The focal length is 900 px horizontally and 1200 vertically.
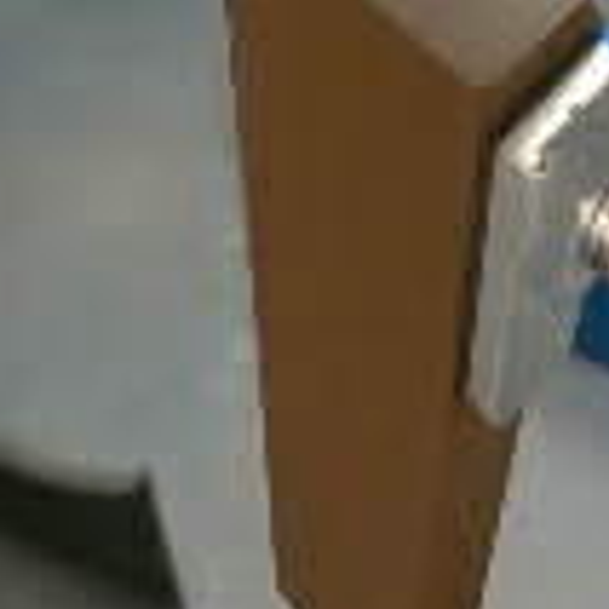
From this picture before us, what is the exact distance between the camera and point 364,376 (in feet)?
0.491

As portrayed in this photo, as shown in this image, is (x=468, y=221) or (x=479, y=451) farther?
(x=479, y=451)

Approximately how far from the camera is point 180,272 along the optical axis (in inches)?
17.81

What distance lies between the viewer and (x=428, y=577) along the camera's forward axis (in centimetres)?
16.7

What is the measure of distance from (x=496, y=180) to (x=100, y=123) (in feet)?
1.423

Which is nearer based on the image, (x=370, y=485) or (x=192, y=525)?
(x=370, y=485)

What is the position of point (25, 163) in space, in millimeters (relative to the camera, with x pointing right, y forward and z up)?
(-151, 501, 57)

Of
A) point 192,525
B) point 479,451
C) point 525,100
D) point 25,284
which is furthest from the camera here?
point 25,284

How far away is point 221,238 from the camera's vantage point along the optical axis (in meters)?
0.463

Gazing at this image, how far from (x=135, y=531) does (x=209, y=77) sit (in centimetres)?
26.2

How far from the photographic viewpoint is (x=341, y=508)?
17.9 centimetres

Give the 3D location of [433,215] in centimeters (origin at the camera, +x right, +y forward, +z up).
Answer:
(1.7, 11.8, 0.9)

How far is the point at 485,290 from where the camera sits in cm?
12.0

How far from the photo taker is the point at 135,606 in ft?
1.156

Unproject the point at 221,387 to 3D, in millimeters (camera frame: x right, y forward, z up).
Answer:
(-38, 414, -29)

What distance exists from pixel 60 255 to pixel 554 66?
15.22 inches

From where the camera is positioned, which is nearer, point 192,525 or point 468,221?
point 468,221

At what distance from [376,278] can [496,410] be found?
0.023 metres

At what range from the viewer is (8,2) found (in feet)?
1.901

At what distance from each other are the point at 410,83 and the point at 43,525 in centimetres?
27.7

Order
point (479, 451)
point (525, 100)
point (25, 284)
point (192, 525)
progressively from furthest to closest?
point (25, 284) > point (192, 525) > point (479, 451) > point (525, 100)

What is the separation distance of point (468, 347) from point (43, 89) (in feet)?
1.470

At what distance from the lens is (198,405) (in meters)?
0.410
